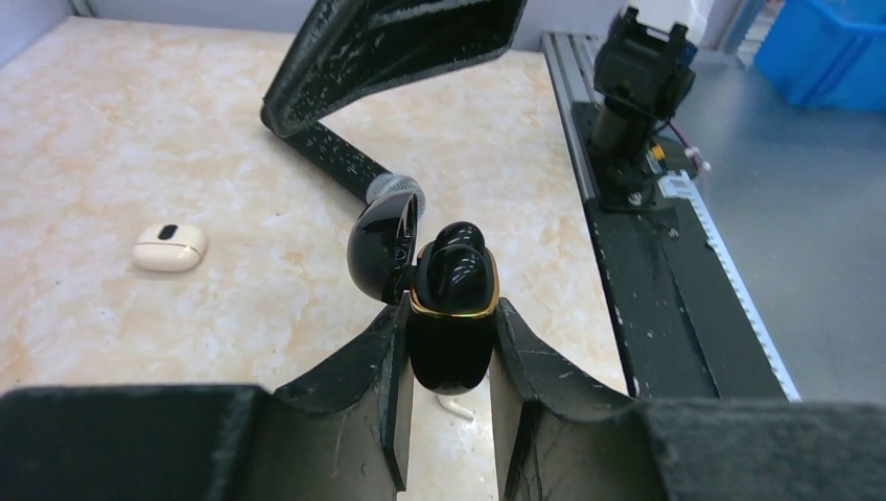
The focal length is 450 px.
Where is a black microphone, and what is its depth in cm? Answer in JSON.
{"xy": [367, 180], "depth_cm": 41.8}
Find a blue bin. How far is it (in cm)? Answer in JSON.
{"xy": [819, 60], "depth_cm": 58.7}
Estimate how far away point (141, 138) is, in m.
0.490
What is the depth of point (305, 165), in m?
0.481
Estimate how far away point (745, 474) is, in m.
0.030
